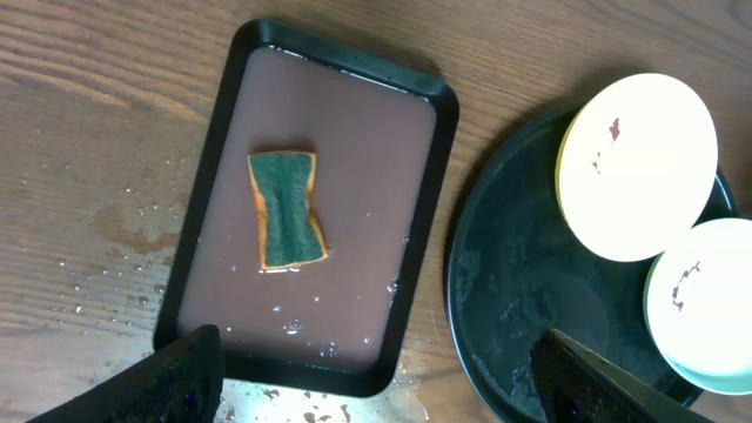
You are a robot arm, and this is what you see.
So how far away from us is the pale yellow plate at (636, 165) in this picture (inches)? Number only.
15.6
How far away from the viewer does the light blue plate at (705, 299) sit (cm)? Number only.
42.1
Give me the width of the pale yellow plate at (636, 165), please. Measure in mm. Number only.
188
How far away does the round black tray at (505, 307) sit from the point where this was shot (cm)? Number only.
37.7
